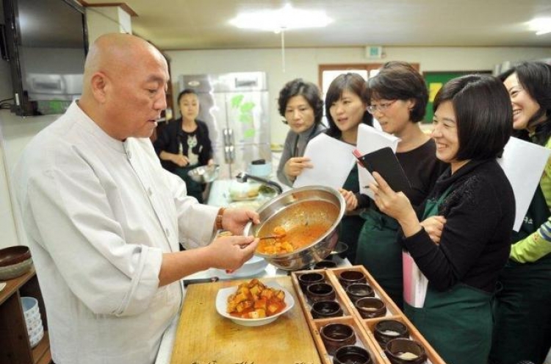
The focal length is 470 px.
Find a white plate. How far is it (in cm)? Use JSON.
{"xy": [250, 320], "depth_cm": 114.9}
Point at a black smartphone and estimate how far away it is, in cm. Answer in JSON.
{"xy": [385, 167], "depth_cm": 123.2}
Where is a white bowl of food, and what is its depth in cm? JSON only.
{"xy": [253, 310], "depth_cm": 118.7}
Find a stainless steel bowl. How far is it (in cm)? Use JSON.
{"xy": [300, 215], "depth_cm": 140.0}
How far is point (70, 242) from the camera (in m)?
0.975
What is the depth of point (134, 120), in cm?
110.5
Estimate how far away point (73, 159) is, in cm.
101.4
